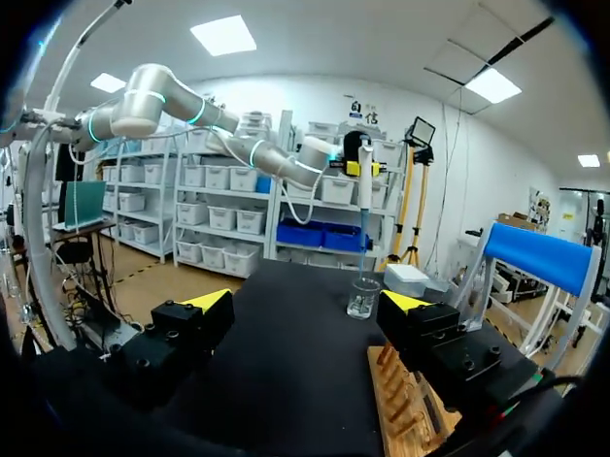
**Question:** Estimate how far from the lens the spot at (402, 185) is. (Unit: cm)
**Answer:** Approx. 168.6 cm.

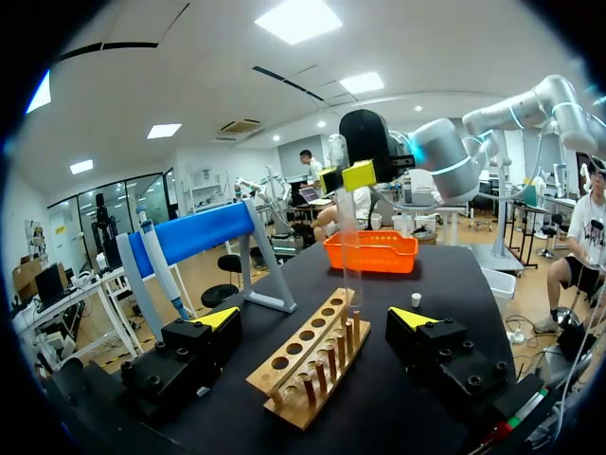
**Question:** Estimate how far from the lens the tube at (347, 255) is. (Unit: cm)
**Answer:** Approx. 21.8 cm.

